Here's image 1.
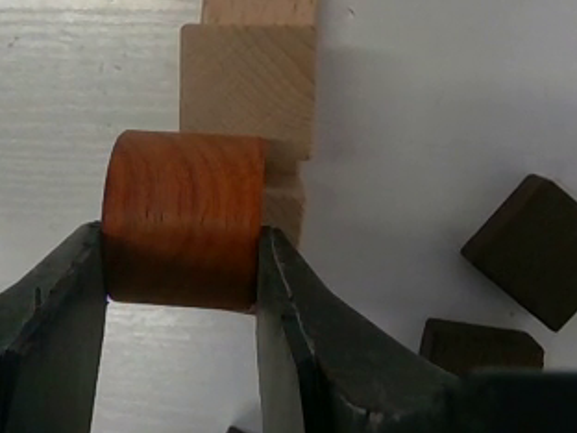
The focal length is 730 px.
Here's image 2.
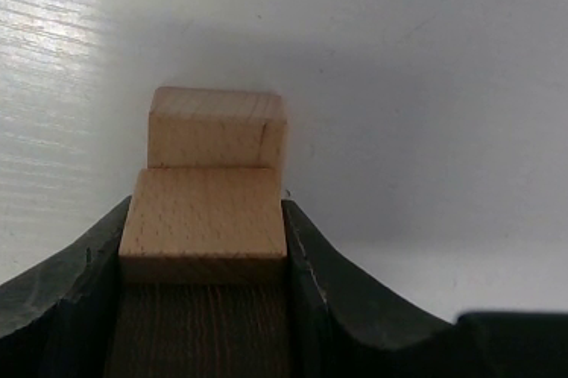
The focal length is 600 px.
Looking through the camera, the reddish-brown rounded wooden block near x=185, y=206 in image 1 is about 14.1 cm away.
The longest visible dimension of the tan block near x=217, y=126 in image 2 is 3.0 cm.
